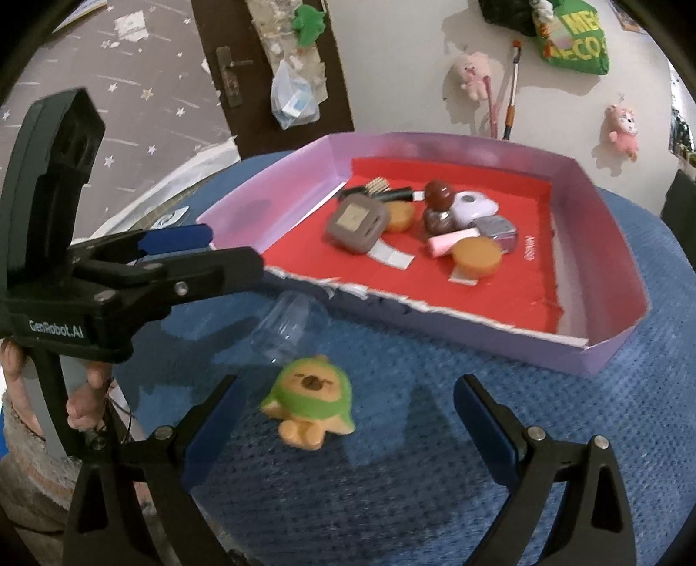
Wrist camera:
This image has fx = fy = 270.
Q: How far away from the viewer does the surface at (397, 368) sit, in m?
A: ~0.152 m
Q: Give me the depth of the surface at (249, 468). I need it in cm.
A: ~12.4 cm
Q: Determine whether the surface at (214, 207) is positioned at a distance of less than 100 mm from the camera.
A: No
